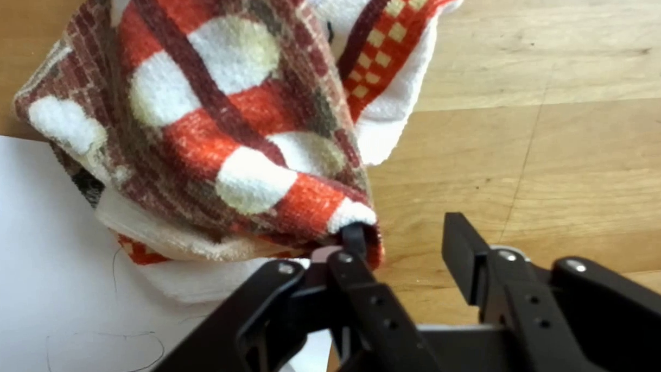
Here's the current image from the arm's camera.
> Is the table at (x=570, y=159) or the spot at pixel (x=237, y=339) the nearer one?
spot at pixel (x=237, y=339)
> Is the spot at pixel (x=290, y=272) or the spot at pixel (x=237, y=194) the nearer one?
spot at pixel (x=290, y=272)
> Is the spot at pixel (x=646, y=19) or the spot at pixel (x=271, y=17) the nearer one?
spot at pixel (x=271, y=17)
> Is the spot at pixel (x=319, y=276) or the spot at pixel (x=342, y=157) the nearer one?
spot at pixel (x=319, y=276)
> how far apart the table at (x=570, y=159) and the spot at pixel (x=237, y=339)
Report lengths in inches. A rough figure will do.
9
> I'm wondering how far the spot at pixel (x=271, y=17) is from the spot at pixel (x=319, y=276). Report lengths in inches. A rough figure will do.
4
